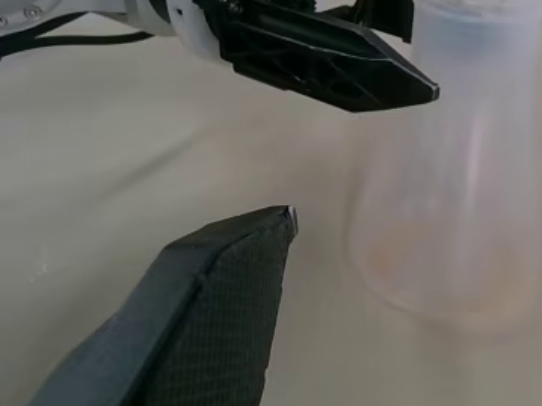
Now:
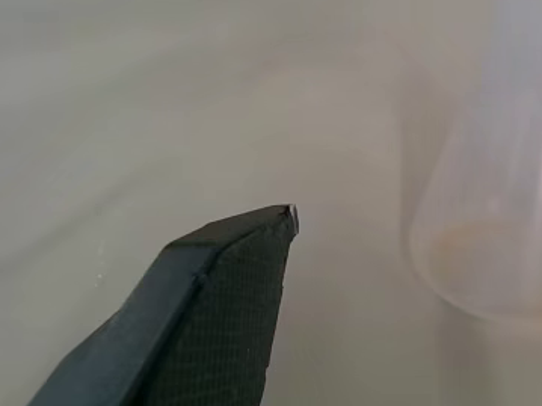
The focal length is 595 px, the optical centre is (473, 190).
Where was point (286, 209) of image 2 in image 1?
on the gripper
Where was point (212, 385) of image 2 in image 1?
on the gripper
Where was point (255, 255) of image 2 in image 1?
on the gripper
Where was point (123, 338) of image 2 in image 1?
on the gripper
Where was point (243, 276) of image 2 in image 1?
on the gripper
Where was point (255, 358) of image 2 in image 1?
on the gripper
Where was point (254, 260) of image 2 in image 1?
on the gripper
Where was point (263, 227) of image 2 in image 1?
on the gripper
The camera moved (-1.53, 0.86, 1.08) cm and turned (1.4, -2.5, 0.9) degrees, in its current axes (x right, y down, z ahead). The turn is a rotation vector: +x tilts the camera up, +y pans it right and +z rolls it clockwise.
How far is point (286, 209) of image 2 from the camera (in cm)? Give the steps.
Match in image 1: it moves with the camera, so can't triangulate
Depth ≈ 10.1 cm
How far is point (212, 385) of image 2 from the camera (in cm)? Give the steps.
Match in image 1: it moves with the camera, so can't triangulate
Depth ≈ 6.8 cm
